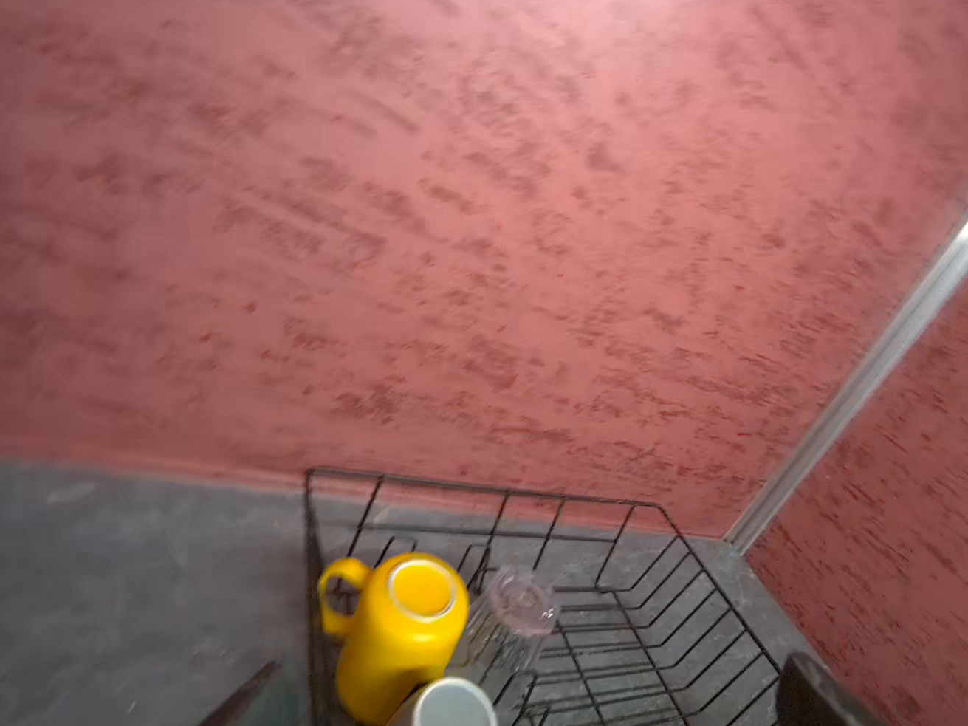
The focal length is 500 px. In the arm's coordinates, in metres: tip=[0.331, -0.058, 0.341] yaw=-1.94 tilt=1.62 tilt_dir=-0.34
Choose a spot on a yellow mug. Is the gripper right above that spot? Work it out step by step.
Yellow mug: at (402, 630)
Where the gripper would land: below the image
Offset right in the image ≈ -0.002 m
Offset up in the image ≈ 0.186 m
Image right, in the arm's axes = (cos(yaw), sin(yaw)) = (cos(-1.94), sin(-1.94)) = (-0.361, -0.933)
Image up, in the arm's axes = (-sin(yaw), cos(yaw)) = (0.933, -0.361)
Move = offset right * image right + offset up * image up = -0.002 * (-0.361, -0.933) + 0.186 * (0.933, -0.361) = (0.174, -0.065) m
Target = tip + move = (0.331, -0.058) + (0.174, -0.065) = (0.505, -0.123) m
Distance to move = sqrt(0.174^2 + (-0.065)^2) = 0.186 m
Lined up (within 0.02 m)? 0.186 >= 0.02, so no
